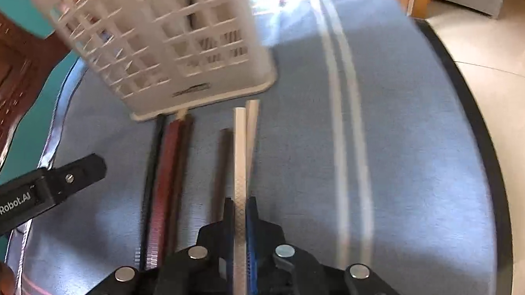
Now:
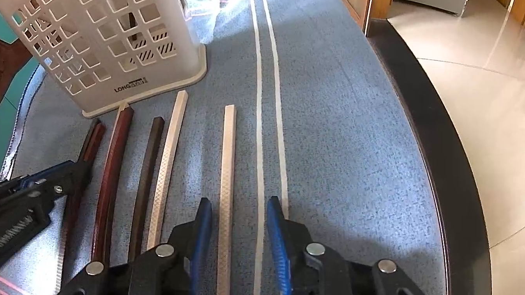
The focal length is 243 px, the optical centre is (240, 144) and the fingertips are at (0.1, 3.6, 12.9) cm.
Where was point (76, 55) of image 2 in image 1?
[131, 55]
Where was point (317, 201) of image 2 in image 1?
[398, 228]
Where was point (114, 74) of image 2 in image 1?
[173, 77]
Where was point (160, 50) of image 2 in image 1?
[230, 54]
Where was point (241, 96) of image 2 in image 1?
[316, 109]
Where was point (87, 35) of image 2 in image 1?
[145, 33]
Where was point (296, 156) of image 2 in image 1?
[378, 181]
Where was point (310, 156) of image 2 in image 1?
[391, 181]
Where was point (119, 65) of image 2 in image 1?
[181, 68]
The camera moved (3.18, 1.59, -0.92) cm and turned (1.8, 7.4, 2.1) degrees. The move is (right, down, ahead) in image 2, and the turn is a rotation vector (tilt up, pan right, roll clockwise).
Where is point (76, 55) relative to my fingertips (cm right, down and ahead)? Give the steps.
In image 1: (131, 55)
Lens distortion: too large to triangulate
Depth by eye ≈ 15.4 cm
Right of the camera ≈ -13.3 cm
Down from the camera ≈ -7.3 cm
Offset = (right, down, depth) − fingertips = (-13.3, -7.3, 15.4) − (0.1, 3.6, 12.9) = (-13.4, -10.9, 2.5) cm
Between the fingers? no
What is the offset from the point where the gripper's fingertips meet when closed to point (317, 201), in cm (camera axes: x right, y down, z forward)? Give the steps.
In image 1: (398, 228)
Lens distortion: too large to triangulate
Depth by eye ≈ 12.5 cm
Right of the camera ≈ 4.2 cm
Down from the camera ≈ 3.1 cm
Offset = (right, down, depth) − fingertips = (4.2, 3.1, 12.5) − (0.1, 3.6, 12.9) = (4.1, -0.5, -0.4) cm
Between the fingers? maybe
